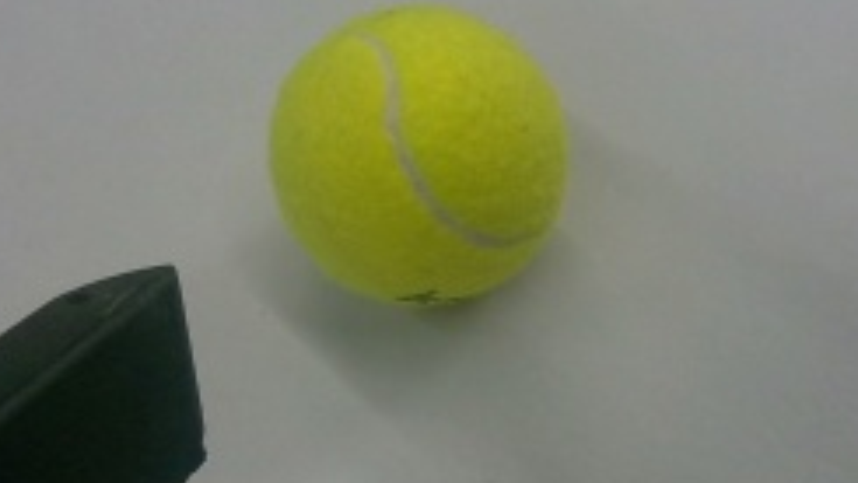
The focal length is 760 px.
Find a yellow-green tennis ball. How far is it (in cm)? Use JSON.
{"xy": [418, 120], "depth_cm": 14.5}
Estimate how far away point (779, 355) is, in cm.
18.4
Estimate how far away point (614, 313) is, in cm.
19.1
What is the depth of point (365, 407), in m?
0.178
